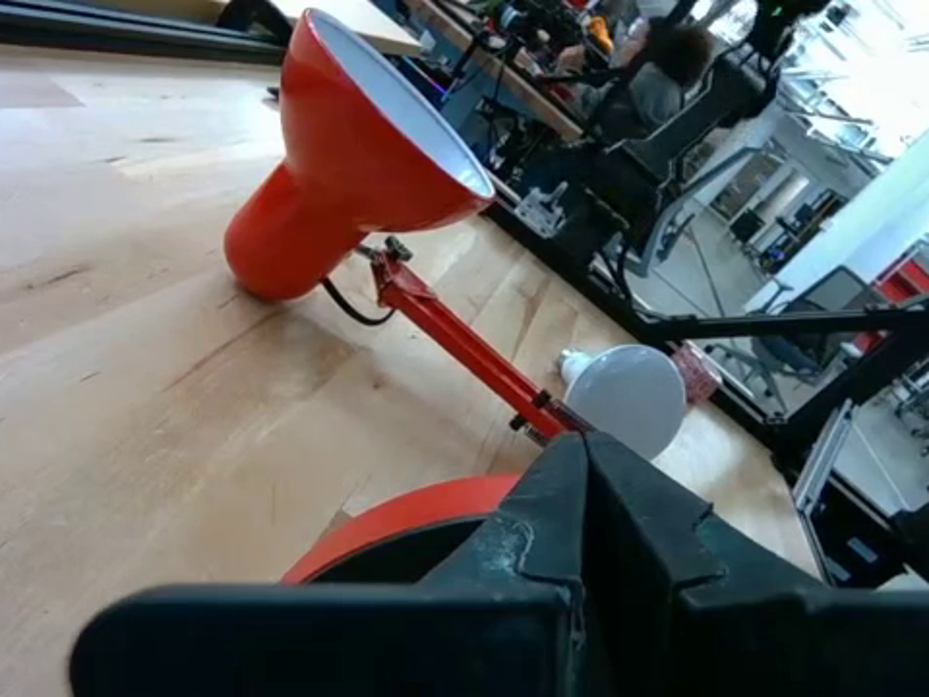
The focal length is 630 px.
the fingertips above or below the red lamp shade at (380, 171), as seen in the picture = below
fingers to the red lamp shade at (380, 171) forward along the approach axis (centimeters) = 18
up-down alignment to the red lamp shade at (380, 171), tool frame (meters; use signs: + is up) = 0.04
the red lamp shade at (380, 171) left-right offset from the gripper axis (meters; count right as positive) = -0.08
